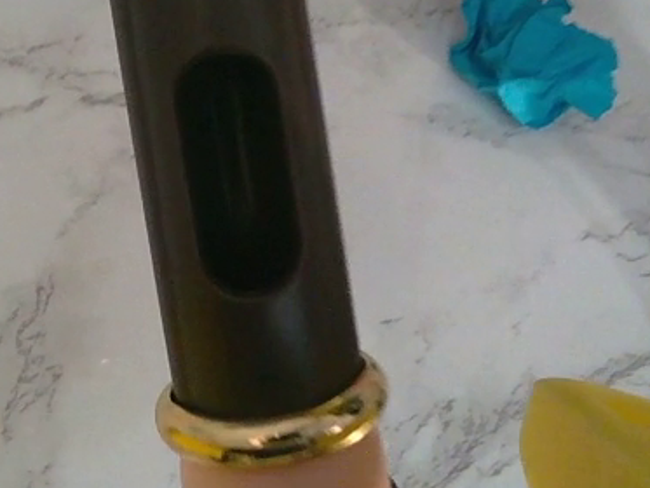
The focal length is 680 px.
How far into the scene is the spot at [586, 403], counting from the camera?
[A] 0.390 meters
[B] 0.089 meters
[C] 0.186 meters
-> B
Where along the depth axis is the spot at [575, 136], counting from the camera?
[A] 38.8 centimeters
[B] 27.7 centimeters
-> B
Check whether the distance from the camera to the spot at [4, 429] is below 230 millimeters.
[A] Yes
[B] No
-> A
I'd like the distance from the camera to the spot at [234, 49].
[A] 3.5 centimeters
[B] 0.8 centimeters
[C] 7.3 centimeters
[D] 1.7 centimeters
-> C
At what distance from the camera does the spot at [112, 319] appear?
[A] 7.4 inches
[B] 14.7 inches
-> A
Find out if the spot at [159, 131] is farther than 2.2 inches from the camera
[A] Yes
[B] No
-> A
